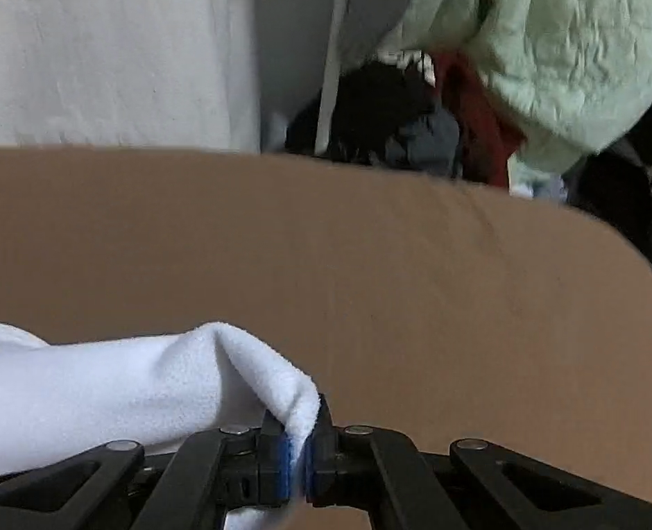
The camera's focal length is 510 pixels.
| the spot at (558, 298) distance to camera | 39 centimeters |
| the spot at (103, 28) distance to camera | 53 centimeters |
| the spot at (544, 305) distance to camera | 38 centimeters |
| the spot at (345, 37) distance to camera | 65 centimeters |
| the spot at (316, 363) distance to camera | 30 centimeters |
| the spot at (147, 512) distance to camera | 6 centimeters |
| the spot at (644, 416) observed depth | 30 centimeters |
